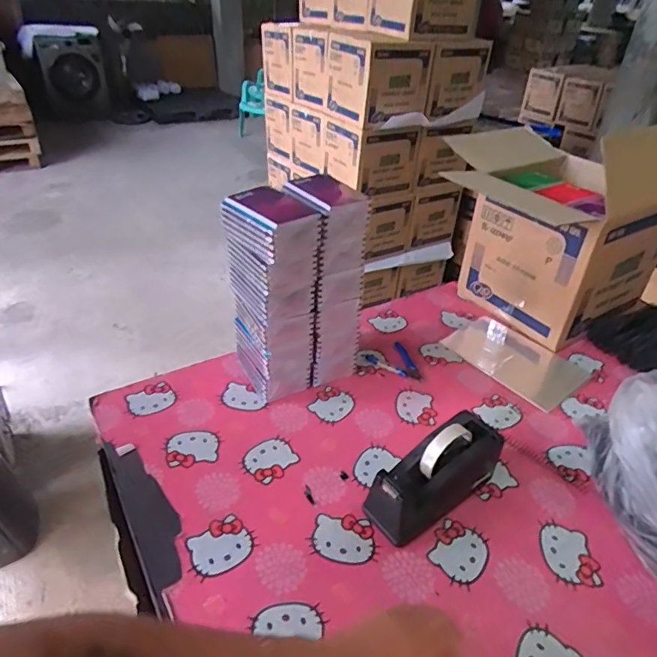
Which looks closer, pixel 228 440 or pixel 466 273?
pixel 228 440

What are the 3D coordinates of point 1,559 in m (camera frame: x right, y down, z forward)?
(-1.008, 0.712, 1.544)

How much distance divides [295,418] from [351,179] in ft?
5.383

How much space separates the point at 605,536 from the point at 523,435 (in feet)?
0.648

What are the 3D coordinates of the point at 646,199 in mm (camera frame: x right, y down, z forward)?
(598, -242, 941)

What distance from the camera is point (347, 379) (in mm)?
952

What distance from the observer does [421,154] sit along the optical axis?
7.601 feet

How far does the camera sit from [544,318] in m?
1.057

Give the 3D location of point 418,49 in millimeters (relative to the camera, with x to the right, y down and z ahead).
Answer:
(375, -1165, 2090)

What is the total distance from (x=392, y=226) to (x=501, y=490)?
5.916 ft

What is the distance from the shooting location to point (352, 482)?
0.754 meters

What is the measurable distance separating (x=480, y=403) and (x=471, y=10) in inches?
79.82

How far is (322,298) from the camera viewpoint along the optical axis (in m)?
0.824

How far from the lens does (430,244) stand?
103.69 inches

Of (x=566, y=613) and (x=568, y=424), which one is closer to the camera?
(x=566, y=613)

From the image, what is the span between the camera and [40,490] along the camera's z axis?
1721 millimetres

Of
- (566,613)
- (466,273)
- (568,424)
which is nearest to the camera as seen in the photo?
(566,613)

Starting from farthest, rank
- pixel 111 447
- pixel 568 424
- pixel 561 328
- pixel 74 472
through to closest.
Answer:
pixel 74 472
pixel 561 328
pixel 568 424
pixel 111 447

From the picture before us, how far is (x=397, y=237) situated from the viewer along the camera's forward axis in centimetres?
245.8

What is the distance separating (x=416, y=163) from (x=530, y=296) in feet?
4.746

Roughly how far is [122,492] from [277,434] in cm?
24.6

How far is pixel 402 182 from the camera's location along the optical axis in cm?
236.9

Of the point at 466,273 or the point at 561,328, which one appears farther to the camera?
the point at 466,273
